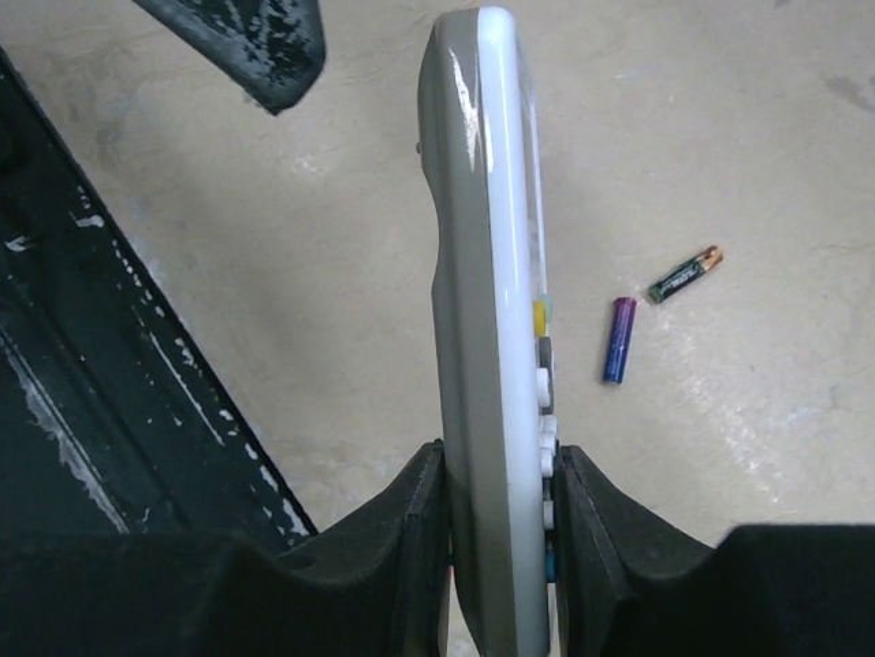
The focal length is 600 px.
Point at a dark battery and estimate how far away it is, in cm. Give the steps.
Pixel: (684, 274)
Edge pixels: (649, 298), (721, 251)
Size in pixels = sqrt((721 - 649)**2 + (298 - 251)**2) = 86 px
True size ~ 4.6 cm
Depth = focal length * true size / size in pixels = 600 * 4.6 / 86 = 32.1 cm
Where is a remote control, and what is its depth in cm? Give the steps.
Pixel: (490, 259)
Edge pixels: (436, 338), (549, 328)
Size in pixels = sqrt((549 - 436)**2 + (338 - 328)**2) = 113 px
True size ~ 2.2 cm
Depth = focal length * true size / size in pixels = 600 * 2.2 / 113 = 11.7 cm
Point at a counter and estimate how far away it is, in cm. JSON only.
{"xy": [811, 164], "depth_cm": 33.1}
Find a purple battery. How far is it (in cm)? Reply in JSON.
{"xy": [620, 340], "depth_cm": 29.6}
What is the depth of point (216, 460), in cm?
27.0
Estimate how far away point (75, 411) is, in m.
0.263
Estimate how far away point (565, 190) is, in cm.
30.9
